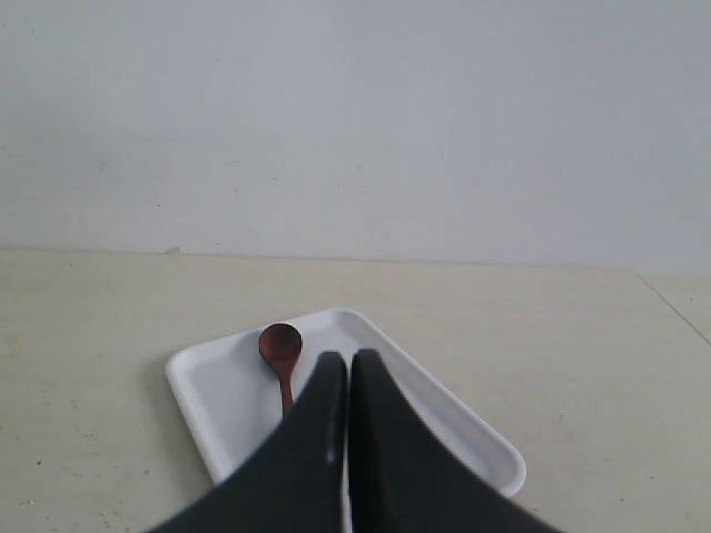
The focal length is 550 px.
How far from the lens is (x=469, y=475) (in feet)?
0.239

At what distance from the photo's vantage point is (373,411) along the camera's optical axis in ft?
0.293

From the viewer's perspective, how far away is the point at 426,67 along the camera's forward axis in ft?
1.949

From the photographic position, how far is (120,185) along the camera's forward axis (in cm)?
66.1

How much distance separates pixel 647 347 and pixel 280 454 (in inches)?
22.25

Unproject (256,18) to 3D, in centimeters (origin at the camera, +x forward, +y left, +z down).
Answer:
(57.4, 10.1, -23.4)

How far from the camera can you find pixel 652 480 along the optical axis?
1.276ft

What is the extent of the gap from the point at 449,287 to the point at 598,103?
0.861ft

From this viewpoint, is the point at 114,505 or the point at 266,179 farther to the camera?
the point at 266,179

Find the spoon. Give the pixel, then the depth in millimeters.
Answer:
(279, 350), 495 millimeters

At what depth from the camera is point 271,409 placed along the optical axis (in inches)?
17.24

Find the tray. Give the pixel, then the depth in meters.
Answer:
(221, 412), 0.431 meters

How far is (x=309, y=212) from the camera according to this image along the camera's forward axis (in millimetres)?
675

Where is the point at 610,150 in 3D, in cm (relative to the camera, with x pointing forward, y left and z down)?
(63.7, -29.7, -10.7)

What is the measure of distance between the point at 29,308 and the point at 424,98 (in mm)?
474

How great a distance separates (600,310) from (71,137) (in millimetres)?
629

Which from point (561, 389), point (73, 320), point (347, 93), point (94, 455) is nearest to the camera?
point (94, 455)

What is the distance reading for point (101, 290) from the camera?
611 mm
